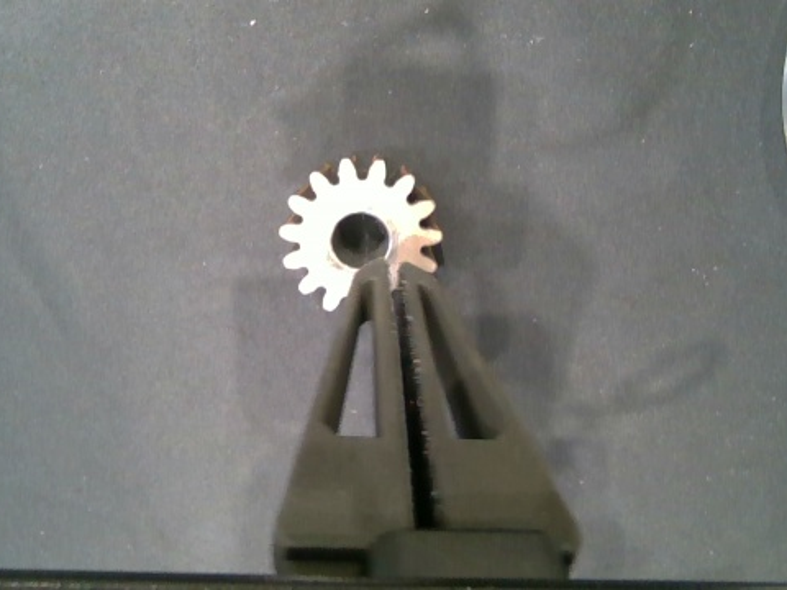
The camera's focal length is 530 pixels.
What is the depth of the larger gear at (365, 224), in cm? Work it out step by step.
Real size ~ 4.2 cm
Edge pixels: (287, 254), (428, 200)
Size in the image = sqrt((428 - 287)**2 + (254 - 200)**2) = 151 px
Distance = focal length * real size / size in the image = 530 * 4.2 / 151 = 14.7 cm
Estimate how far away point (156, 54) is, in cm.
15.4
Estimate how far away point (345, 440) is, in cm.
7.7
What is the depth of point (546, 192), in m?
0.161
